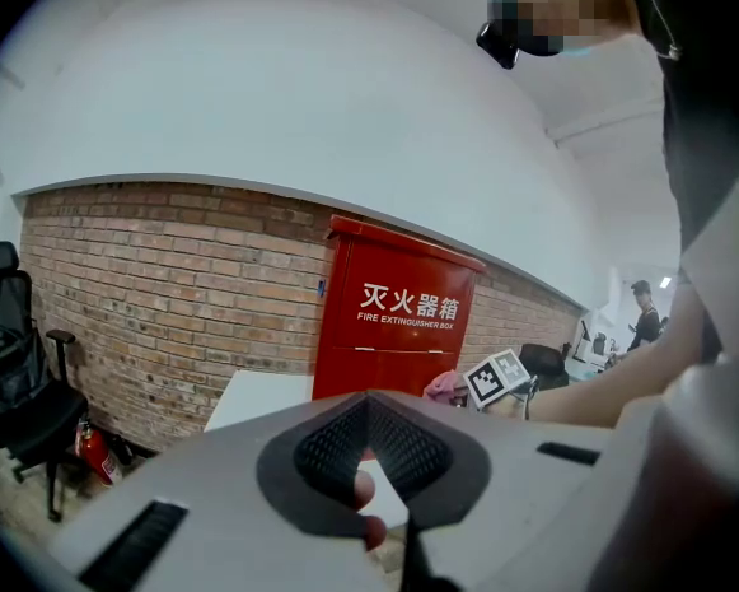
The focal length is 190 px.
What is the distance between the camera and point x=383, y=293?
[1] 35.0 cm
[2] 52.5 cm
1
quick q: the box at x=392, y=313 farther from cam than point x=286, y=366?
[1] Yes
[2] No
2
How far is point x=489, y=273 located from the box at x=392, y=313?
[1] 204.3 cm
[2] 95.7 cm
2
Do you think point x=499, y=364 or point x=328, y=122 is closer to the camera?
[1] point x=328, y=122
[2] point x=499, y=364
2
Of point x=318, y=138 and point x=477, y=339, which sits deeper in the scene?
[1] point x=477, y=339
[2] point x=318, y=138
1
